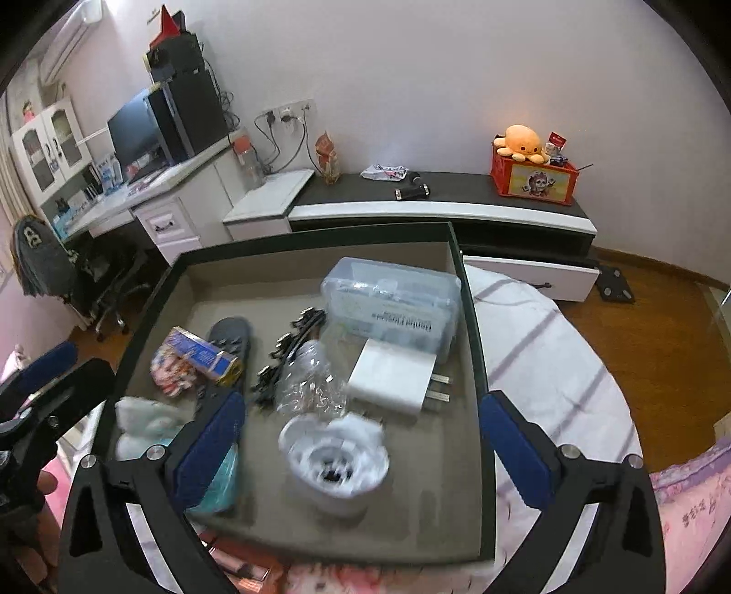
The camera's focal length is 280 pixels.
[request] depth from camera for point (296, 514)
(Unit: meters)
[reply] 0.144 meters
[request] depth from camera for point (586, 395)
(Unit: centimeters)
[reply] 15.8 centimeters
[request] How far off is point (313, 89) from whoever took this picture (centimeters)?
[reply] 88.9 centimeters
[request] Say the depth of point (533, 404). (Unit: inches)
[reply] 6.5 inches
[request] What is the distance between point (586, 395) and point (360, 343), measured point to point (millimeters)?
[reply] 189 millimeters
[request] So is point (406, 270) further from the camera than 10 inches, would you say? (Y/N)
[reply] N
